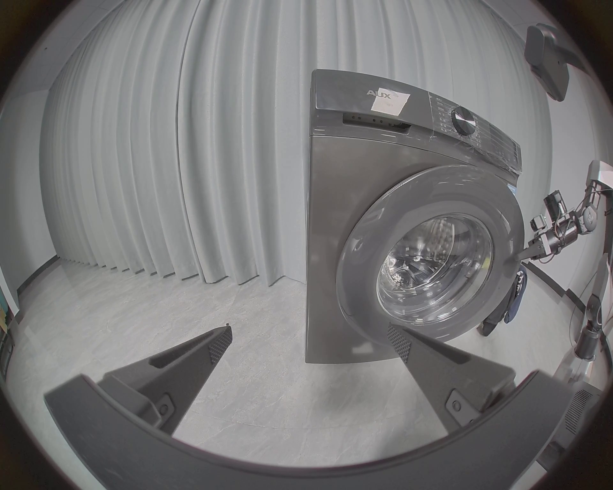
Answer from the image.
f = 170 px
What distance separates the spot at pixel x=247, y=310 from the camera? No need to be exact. Around 80 centimeters.
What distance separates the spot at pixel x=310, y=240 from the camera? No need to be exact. Around 32 centimeters.
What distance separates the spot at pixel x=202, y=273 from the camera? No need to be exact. Around 92 centimeters.
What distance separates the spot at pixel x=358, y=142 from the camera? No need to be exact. Around 24 centimeters.
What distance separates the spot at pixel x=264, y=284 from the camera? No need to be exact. Around 99 centimeters.
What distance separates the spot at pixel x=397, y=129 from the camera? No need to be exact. Around 22 centimeters.
